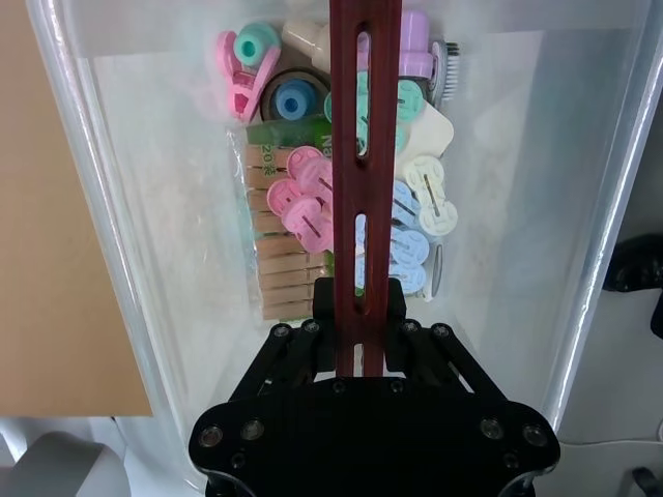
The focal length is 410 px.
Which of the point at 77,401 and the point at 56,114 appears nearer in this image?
the point at 56,114

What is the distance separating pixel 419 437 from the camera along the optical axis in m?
0.106

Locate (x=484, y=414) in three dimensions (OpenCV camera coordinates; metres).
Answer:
(0.043, 0.046, 0.112)

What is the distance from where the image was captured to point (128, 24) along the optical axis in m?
0.253

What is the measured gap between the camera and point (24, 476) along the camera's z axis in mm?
468

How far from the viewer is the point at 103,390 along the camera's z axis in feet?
1.449

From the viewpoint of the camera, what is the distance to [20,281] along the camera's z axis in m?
0.379

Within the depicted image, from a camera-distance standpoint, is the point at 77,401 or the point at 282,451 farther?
the point at 77,401

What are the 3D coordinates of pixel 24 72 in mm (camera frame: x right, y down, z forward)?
(-226, -131, 298)

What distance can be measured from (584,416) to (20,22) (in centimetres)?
140.8

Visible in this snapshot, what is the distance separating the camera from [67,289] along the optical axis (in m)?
0.384

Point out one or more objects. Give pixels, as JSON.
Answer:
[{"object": "handle", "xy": [365, 156]}]

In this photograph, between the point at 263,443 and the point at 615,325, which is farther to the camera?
the point at 615,325

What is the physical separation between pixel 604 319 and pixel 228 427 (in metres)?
1.135

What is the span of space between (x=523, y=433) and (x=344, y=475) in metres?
0.049

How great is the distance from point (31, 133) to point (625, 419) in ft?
4.748

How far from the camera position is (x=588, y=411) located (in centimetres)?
112.0

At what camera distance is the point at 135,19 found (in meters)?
0.252
